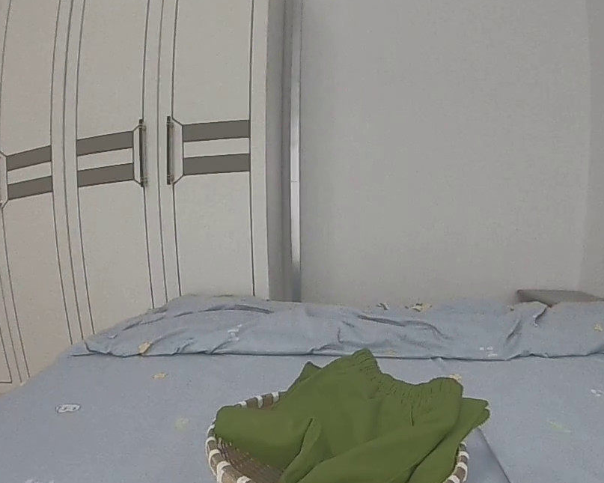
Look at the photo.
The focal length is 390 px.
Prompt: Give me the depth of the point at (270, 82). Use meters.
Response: 1.525 meters

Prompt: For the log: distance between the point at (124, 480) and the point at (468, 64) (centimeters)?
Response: 215.1 centimeters

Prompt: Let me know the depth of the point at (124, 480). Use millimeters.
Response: 399 millimeters

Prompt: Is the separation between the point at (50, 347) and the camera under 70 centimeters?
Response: no

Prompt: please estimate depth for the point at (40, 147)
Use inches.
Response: 57.7 inches

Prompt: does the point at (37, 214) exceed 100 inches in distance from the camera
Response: no

